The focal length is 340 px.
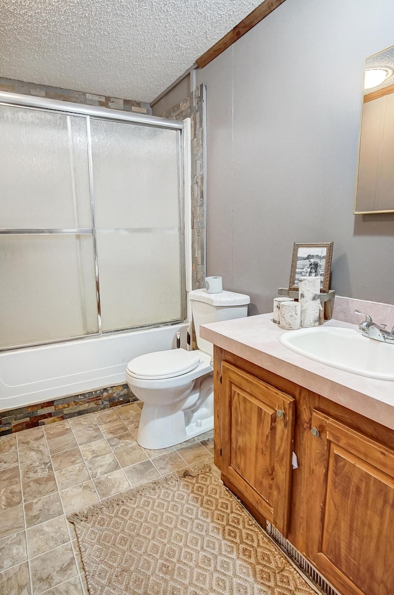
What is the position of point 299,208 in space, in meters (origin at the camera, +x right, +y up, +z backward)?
(0.50, 0.44, -1.66)

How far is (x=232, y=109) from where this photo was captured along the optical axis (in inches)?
80.0

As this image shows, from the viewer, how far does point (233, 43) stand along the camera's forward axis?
1955 millimetres

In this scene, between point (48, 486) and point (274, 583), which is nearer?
point (274, 583)

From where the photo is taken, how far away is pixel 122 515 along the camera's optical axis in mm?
1492

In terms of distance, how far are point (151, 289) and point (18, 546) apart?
1.73 metres

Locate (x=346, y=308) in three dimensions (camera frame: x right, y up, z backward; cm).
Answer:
(64, -5, -144)

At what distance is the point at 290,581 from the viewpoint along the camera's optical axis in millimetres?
1196

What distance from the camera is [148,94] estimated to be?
2773 mm

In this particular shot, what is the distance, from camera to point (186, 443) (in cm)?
201

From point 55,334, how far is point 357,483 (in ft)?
6.77

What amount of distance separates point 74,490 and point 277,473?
107cm

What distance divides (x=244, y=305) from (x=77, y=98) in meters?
2.17

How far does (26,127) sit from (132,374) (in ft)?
5.44

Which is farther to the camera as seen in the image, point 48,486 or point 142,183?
point 142,183

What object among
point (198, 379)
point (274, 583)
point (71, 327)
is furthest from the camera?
point (71, 327)

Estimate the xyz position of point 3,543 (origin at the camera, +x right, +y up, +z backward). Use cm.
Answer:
(-79, -100, -137)

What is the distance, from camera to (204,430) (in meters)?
2.11

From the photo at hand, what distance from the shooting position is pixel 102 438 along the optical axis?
210 cm

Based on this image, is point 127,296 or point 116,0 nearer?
point 116,0

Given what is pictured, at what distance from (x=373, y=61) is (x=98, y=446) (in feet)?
7.53

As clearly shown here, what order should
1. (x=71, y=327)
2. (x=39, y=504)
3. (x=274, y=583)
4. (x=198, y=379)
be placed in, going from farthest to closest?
(x=71, y=327) → (x=198, y=379) → (x=39, y=504) → (x=274, y=583)

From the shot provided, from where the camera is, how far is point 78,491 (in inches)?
64.8
